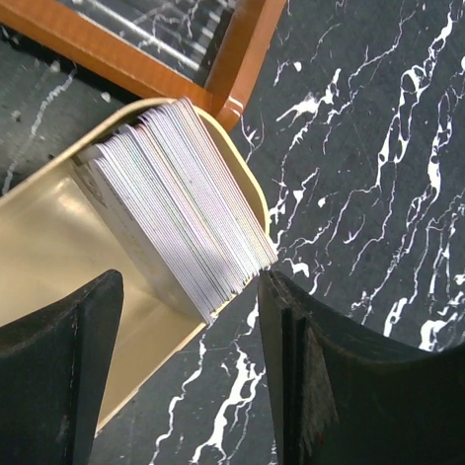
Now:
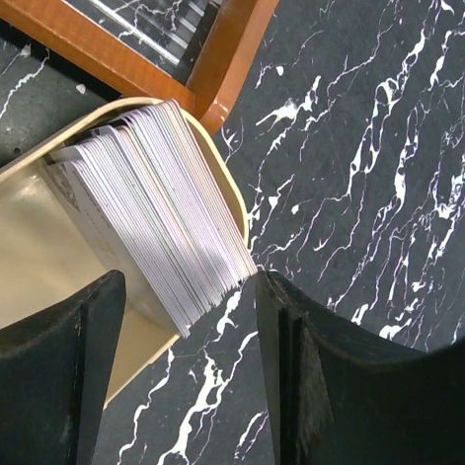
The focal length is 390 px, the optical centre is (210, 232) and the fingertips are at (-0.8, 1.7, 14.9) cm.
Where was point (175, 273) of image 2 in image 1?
[196, 263]
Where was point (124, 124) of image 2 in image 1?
[141, 123]
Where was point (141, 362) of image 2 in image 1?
[166, 353]
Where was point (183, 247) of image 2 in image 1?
[203, 236]
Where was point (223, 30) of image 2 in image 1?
[237, 31]
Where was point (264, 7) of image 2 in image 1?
[273, 4]
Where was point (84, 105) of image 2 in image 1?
[109, 111]
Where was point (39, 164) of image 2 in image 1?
[70, 166]
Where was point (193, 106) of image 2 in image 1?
[210, 105]
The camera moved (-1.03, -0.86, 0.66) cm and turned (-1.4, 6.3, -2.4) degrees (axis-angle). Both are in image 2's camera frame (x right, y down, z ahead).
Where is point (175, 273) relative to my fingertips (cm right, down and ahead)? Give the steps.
Same point in image 1: (196, 263)
Lens distortion: small
With the camera's turn undone = (196, 263) rotated by (1.4, -6.3, 2.4) degrees = (152, 252)
Shift in x = 152 - 175 = -23 px
Pixels from centre = 152 - 210 = -58 px
Depth = (focal length * move right - pixels from centre * move ahead) / shift = (390 * (-1.03) - (-58) * 0.66) / (-23) = (-401.7 - (-38.28)) / (-23) = -363.42 / (-23) = 15.8 cm
Right of the camera = (x - centre x) * depth / focal length = (175 - 210) * 15.8 / 390 = -1.4 cm
Down from the camera = (y - centre y) * depth / focal length = (273 - 232) * 15.8 / 390 = 1.7 cm
Offset = (right, down, depth) - fingertips = (-1.4, 1.7, 15.8) - (-0.8, 1.7, 14.9) = (-0.6, 0.0, 0.9) cm
Between the fingers? maybe
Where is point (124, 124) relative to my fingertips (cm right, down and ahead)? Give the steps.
Same point in image 1: (141, 123)
Lens distortion: small
With the camera's turn undone = (141, 123) rotated by (1.4, -6.3, 2.4) degrees = (100, 106)
Shift in x = 100 - 124 = -24 px
Pixels from centre = 100 - 210 = -110 px
Depth = (focal length * move right - pixels from centre * move ahead) / shift = (390 * (-1.03) - (-110) * 0.66) / (-24) = (-401.7 - (-72.6)) / (-24) = -329.1 / (-24) = 13.7 cm
Right of the camera = (x - centre x) * depth / focal length = (124 - 210) * 13.7 / 390 = -3.0 cm
Down from the camera = (y - centre y) * depth / focal length = (124 - 232) * 13.7 / 390 = -3.8 cm
Offset = (right, down, depth) - fingertips = (-3.0, -3.8, 13.7) - (-0.8, 1.7, 14.9) = (-2.2, -5.5, -1.2) cm
Between the fingers? no
